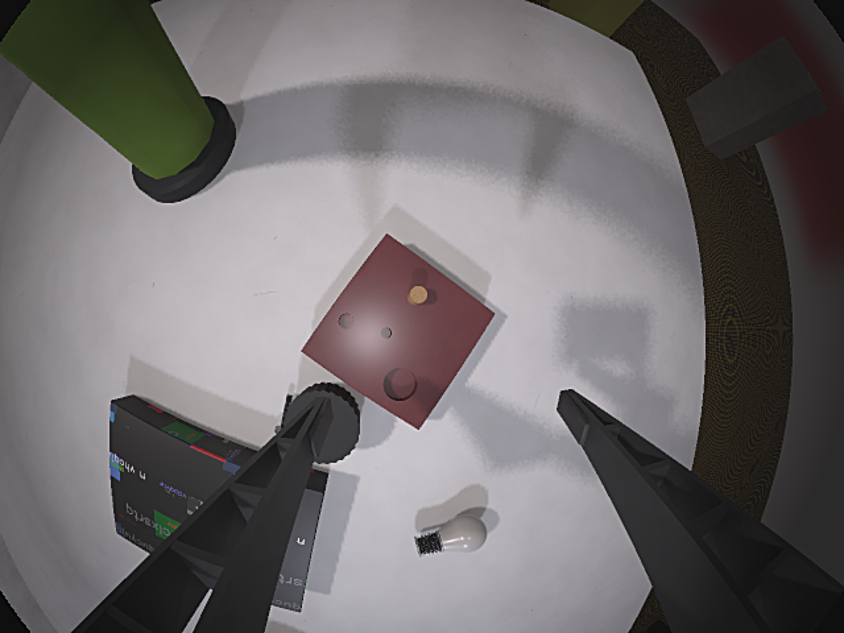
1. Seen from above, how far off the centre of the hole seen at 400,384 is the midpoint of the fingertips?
around 0.009 m
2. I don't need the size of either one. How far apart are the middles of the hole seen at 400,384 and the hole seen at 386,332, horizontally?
around 0.029 m
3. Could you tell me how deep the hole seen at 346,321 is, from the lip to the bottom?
around 0.004 m
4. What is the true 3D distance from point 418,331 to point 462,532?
around 0.136 m
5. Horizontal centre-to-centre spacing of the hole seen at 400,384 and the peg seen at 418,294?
around 0.049 m
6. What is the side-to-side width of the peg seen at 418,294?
around 0.009 m
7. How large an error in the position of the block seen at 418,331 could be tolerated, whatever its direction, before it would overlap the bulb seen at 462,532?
around 0.078 m
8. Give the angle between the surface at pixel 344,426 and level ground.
around 0°
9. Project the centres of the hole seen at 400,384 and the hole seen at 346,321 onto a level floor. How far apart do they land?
around 0.045 m
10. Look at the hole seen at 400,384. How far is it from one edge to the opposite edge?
around 0.019 m
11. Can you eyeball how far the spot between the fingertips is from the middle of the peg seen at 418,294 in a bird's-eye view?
around 0.047 m
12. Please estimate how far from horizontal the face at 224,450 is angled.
around 89°
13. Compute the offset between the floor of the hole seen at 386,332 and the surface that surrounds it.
around 0.007 m
